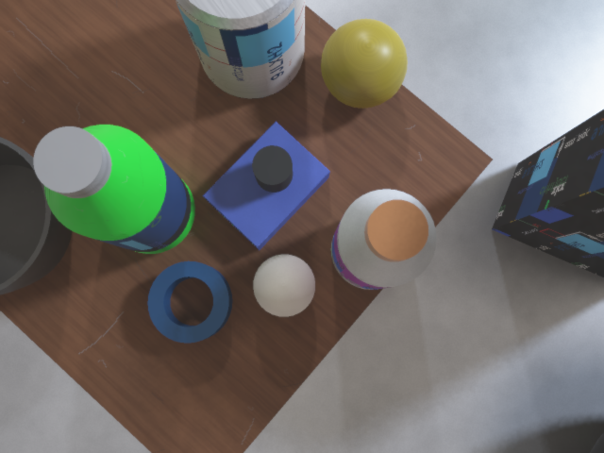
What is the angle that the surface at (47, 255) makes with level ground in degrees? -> 84 deg.
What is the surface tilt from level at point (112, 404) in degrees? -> 0 deg.
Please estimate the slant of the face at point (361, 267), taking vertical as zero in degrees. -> 32 deg.
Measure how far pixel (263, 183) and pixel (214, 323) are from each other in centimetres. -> 9 cm.
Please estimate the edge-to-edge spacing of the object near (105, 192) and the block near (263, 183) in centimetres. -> 1 cm.
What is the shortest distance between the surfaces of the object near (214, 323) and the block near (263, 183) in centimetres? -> 3 cm.
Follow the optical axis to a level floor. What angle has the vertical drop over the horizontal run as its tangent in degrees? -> 82 deg.
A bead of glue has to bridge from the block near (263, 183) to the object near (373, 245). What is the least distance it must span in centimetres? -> 3 cm.
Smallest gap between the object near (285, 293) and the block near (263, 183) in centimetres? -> 1 cm.
